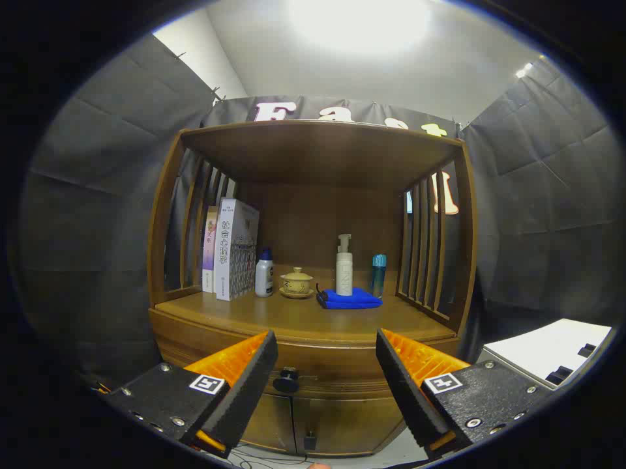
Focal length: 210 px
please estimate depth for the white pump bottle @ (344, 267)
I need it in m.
0.564 metres
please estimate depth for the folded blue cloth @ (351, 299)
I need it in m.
0.473 metres
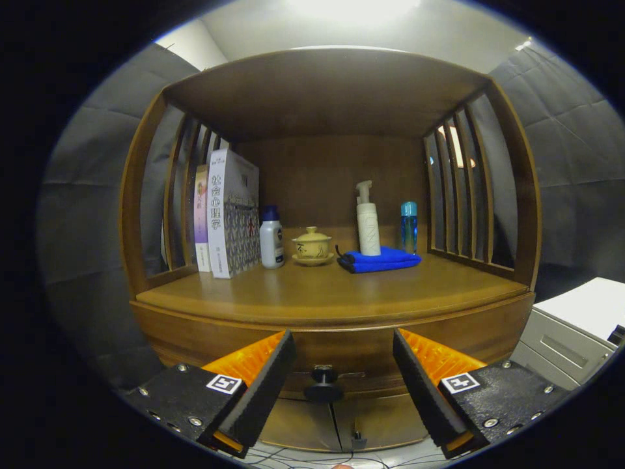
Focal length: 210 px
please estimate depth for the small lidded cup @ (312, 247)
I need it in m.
0.433 metres
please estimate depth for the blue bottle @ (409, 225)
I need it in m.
0.468 metres
